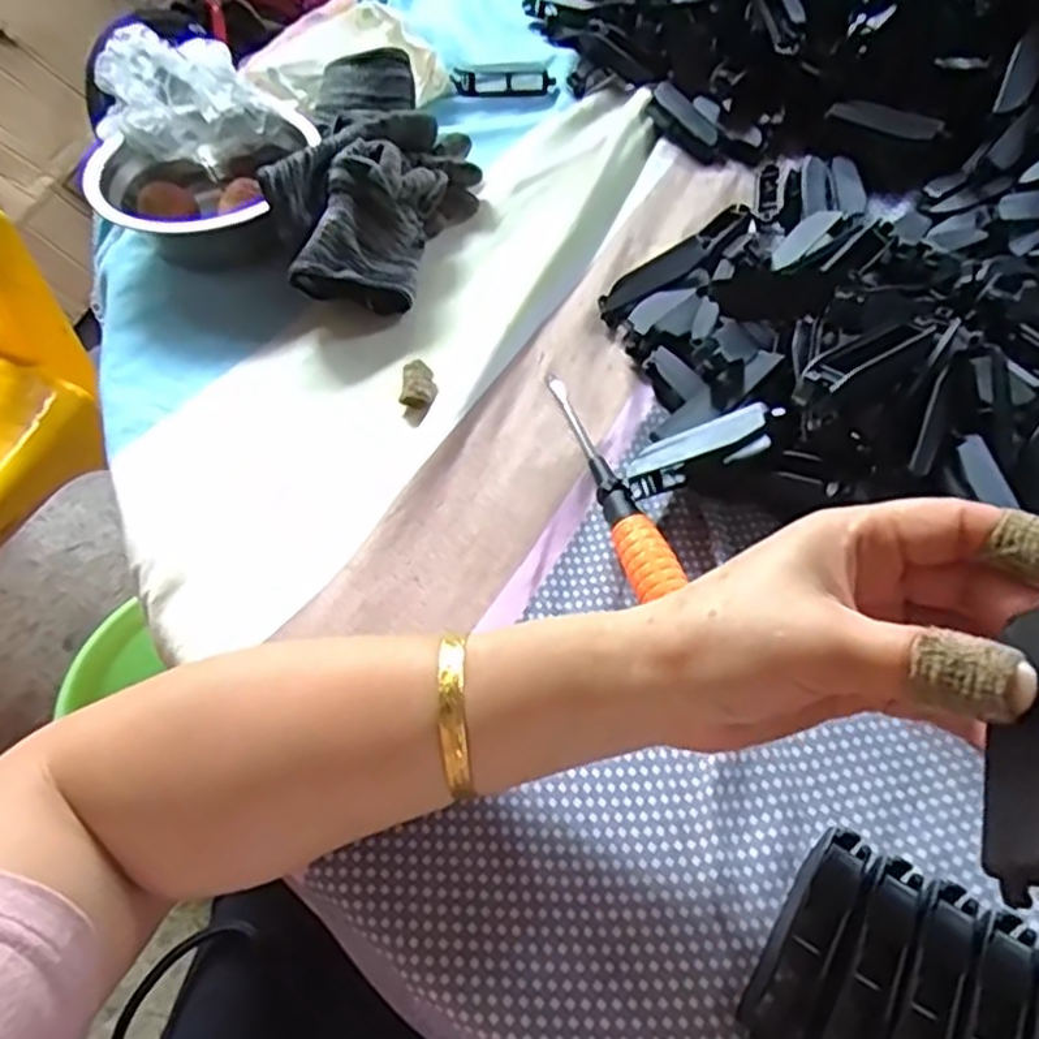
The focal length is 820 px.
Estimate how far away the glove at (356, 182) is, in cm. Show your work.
Edge pixels: (413, 85), (289, 279)
Actual size ≈ 14.2 cm
Apparent size = √((413 − 289)² + (279 − 85)²) = 230 px
Depth = focal length × actual size ÷ apparent size = 820 × 14.2 ÷ 230 = 50.6 cm
